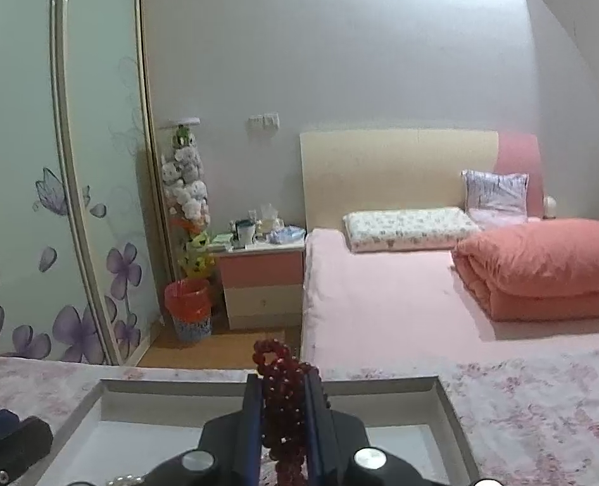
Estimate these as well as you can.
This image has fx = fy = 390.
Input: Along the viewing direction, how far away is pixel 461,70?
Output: 2.017 meters
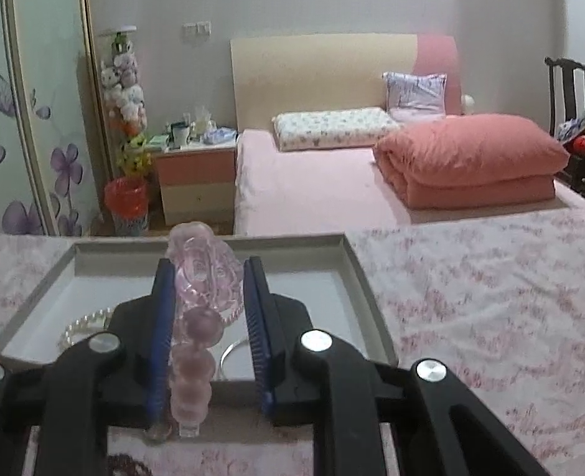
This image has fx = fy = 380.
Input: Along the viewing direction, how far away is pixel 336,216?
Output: 1.249 meters
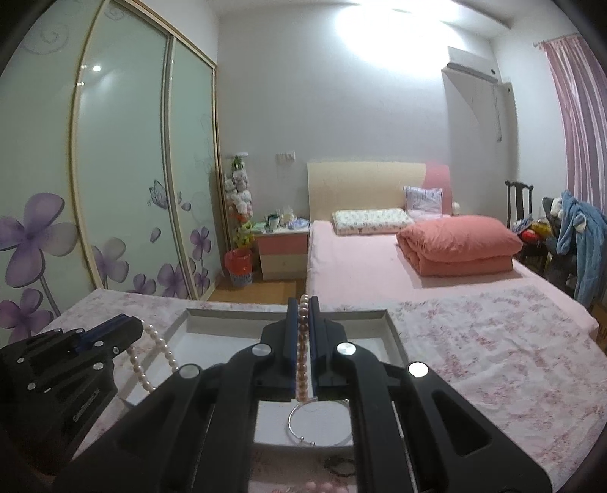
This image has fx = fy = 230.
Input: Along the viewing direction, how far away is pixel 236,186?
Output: 2.018 meters
